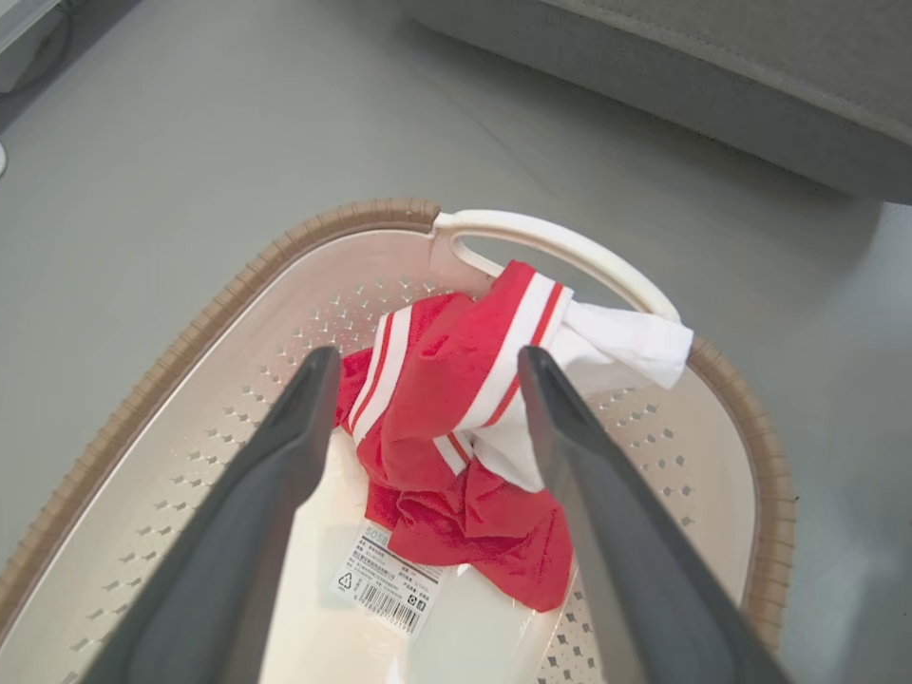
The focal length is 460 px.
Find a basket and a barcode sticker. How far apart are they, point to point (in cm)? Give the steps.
Basket: at (377, 255), depth ≈ 22.0 cm
Barcode sticker: at (386, 582), depth ≈ 28.4 cm
Gap in the image plane ≈ 19.3 cm
Depth gap = 28.4 − 22.0 = 6.4 cm
Straight-line distance = √(gap in the image plane² + depth gap²) = √(19.3² + 6.4²) = 20.3 cm
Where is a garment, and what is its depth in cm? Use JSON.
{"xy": [431, 411], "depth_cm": 18.2}
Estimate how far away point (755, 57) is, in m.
0.27
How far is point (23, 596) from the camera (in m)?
0.16
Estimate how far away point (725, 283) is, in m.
0.36
